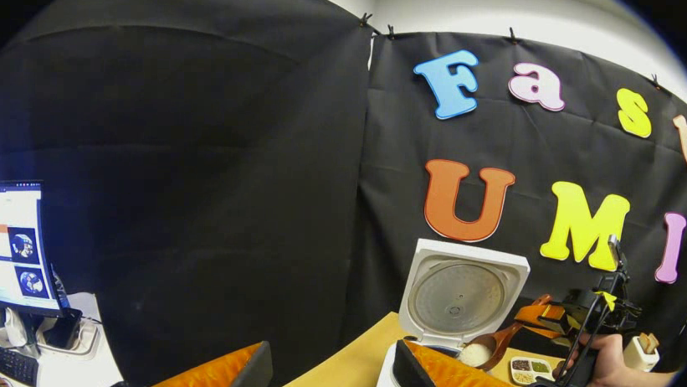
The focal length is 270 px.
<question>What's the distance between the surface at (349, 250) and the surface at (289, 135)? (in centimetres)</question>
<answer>51.4 centimetres.</answer>
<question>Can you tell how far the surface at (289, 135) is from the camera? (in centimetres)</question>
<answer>74.7 centimetres.</answer>
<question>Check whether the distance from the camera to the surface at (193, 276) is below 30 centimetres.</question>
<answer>No.</answer>
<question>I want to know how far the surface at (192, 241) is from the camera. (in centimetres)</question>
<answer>56.2 centimetres.</answer>
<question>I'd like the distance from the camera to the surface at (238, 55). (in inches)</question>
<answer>23.3 inches.</answer>
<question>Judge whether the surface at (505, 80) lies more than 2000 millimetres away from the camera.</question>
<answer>No.</answer>
